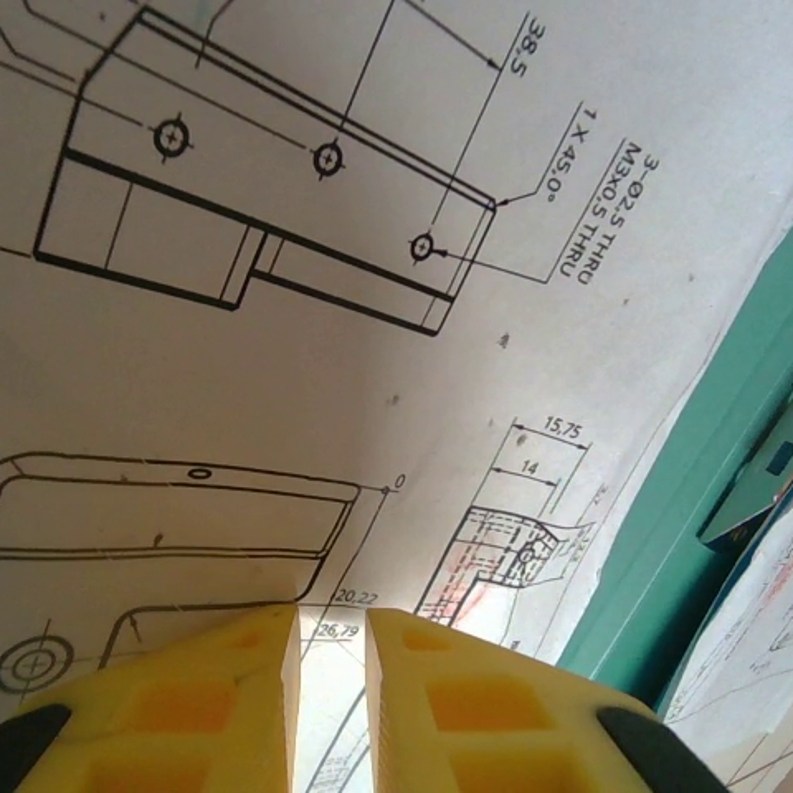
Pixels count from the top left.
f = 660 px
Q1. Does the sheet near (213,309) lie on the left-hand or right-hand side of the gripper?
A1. Left.

